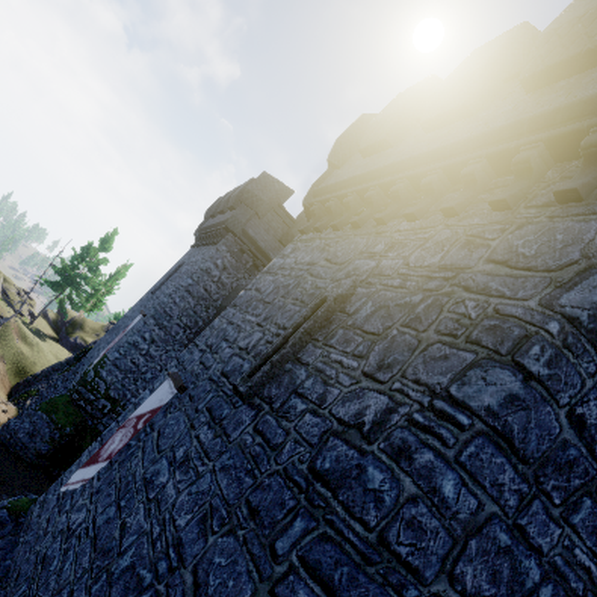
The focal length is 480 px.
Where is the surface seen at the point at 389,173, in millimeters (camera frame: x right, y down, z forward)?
(1777, -2471, 10459)

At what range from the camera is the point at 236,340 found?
10.4 meters

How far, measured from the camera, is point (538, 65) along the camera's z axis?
7.78 metres

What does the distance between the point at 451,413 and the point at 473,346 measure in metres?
0.79

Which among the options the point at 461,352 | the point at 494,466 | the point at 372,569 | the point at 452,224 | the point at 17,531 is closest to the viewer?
the point at 372,569

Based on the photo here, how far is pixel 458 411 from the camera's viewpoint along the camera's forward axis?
15.0 feet

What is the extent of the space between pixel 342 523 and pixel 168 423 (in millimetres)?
5871

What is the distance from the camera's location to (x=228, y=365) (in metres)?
9.54

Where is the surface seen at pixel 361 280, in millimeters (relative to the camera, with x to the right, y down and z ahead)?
(1012, -252, 8255)

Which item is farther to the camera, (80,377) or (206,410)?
(80,377)

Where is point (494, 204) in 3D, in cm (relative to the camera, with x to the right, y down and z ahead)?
(253, -117, 687)

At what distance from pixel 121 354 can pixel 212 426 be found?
15.9 m

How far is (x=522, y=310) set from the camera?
499 centimetres

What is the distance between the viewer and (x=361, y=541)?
13.8ft

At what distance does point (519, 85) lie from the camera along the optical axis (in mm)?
8762

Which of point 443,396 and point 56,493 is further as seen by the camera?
point 56,493

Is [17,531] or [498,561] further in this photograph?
[17,531]

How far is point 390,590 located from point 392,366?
7.73 ft

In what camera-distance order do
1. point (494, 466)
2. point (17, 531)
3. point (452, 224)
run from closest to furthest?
point (494, 466)
point (452, 224)
point (17, 531)

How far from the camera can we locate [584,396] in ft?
15.9

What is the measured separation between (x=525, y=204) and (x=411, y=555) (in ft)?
14.8

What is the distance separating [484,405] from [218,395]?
5270 millimetres

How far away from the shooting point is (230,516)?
5442mm
